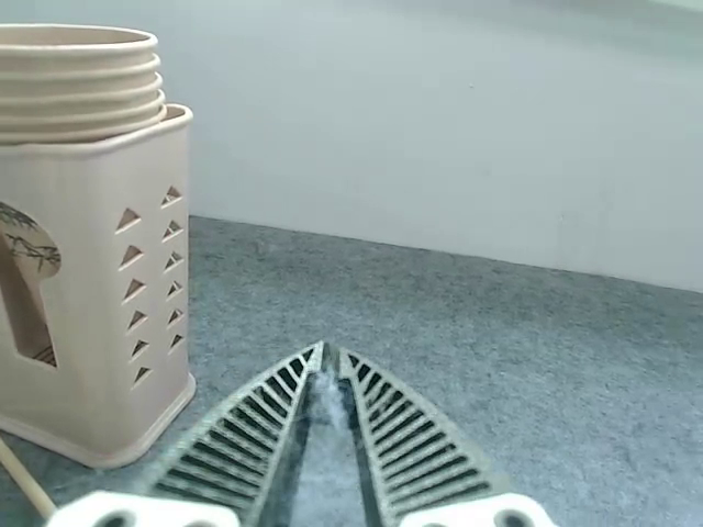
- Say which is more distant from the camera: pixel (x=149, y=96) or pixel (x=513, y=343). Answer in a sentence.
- Pixel (x=513, y=343) is further.
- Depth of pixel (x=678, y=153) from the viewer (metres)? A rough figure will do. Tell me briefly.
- Close to 0.44 m.
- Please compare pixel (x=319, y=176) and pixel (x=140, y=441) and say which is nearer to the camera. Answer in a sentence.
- Pixel (x=140, y=441) is closer to the camera.
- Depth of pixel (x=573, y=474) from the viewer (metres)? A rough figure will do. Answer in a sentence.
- Its depth is about 0.27 m.
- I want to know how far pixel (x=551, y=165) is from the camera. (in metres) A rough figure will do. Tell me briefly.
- Somewhere near 0.45 m.
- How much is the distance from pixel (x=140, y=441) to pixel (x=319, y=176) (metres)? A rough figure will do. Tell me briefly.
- Roughly 0.28 m.
